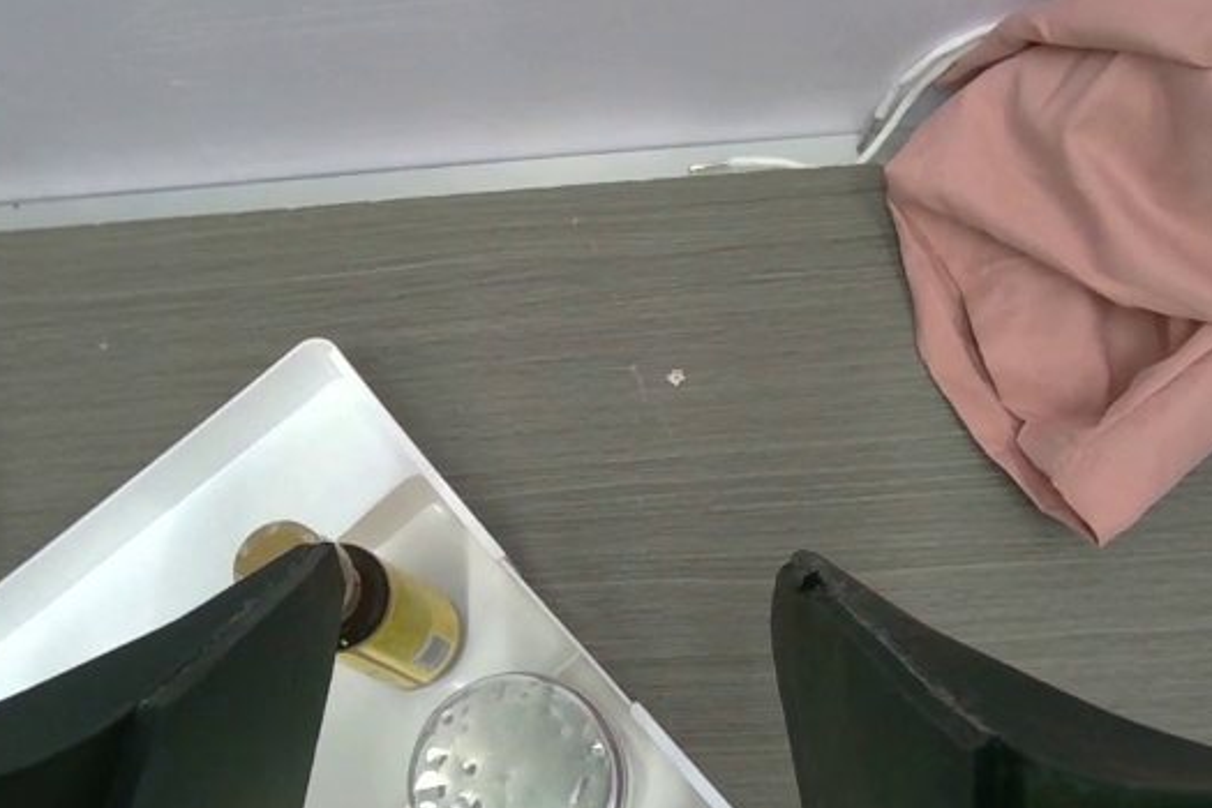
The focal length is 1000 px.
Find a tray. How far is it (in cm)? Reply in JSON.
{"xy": [303, 455], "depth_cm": 46.3}
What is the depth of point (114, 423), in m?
0.483
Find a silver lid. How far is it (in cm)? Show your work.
Location: (515, 762)
Edges: (409, 786), (622, 786)
Apparent size = 622 - 409 = 213 px
Real size: about 5.6 cm
Distance from the camera = focal length * real size / apparent size = 1000 * 5.6 / 213 = 26.3 cm
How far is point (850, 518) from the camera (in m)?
0.428
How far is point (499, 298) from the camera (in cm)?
48.0
